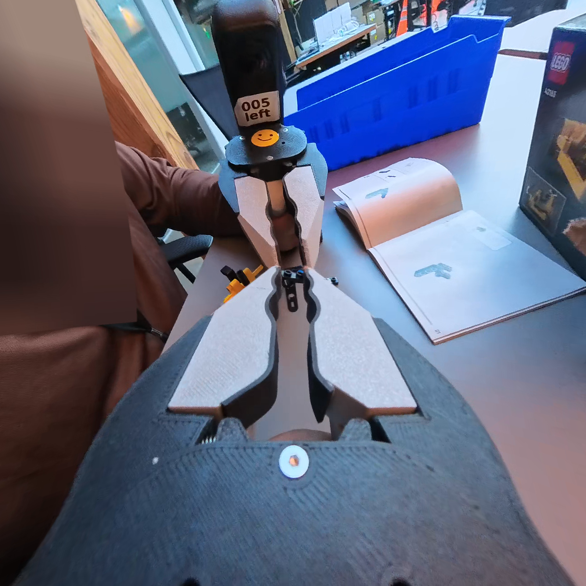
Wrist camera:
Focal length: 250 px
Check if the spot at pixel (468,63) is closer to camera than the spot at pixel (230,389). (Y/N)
N
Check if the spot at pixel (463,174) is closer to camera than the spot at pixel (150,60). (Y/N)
Y
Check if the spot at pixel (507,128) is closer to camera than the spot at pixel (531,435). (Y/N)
N
